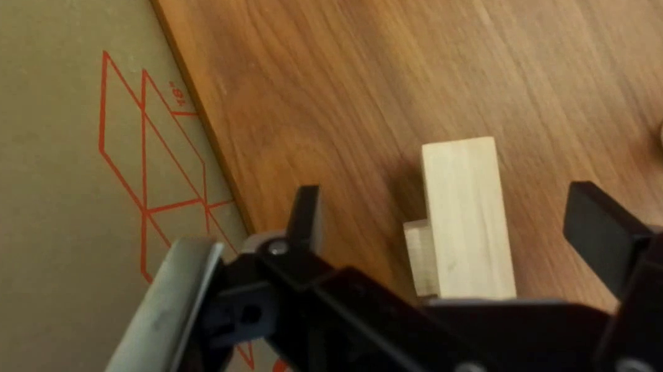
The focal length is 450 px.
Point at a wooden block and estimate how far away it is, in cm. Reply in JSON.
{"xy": [460, 162], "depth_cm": 18.2}
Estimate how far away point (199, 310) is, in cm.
9.2
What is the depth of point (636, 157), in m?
0.221
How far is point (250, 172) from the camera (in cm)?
23.3
